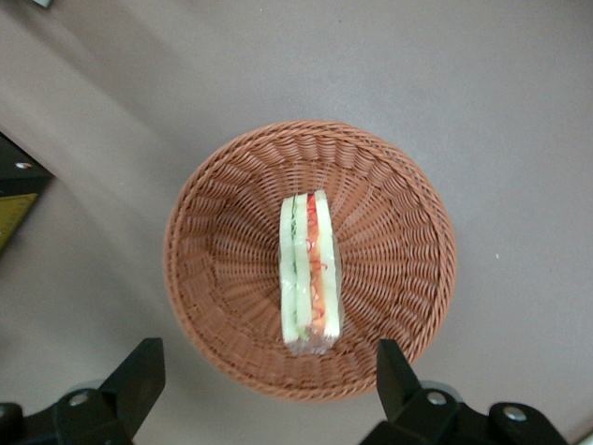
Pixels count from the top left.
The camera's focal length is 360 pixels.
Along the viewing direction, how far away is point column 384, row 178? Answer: 36.5 centimetres
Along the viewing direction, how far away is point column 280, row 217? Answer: 39.5 centimetres
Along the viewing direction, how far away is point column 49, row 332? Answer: 46.0 centimetres
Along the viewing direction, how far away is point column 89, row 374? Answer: 46.6 centimetres
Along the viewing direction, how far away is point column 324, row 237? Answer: 33.7 centimetres
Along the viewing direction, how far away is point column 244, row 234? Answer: 40.7 centimetres
